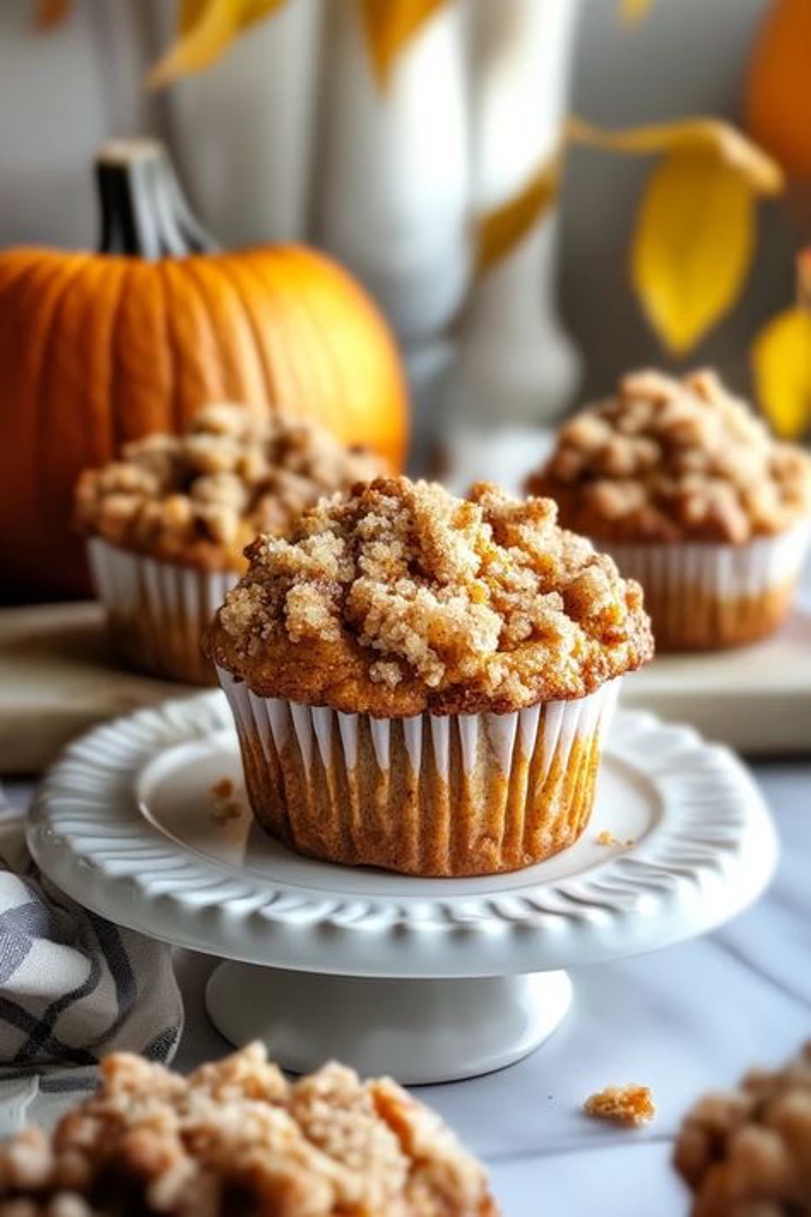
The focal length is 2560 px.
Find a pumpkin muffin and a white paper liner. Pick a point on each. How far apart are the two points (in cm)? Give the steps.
Pumpkin muffin: at (426, 676), depth ≈ 45.9 cm
White paper liner: at (426, 747), depth ≈ 47.4 cm
Offset across the image ≈ 1.3 cm
Depth offset = 47.4 - 45.9 = 1.5 cm
Distance = √(offset across the image² + depth offset²) = √(1.3² + 1.5²) = 2.0 cm
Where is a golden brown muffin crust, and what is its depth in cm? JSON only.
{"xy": [428, 605], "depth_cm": 46.1}
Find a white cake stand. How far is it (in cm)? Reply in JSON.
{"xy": [384, 923], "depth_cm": 44.9}
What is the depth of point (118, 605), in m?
0.632
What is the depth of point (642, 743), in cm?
53.5
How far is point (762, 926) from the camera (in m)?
0.535
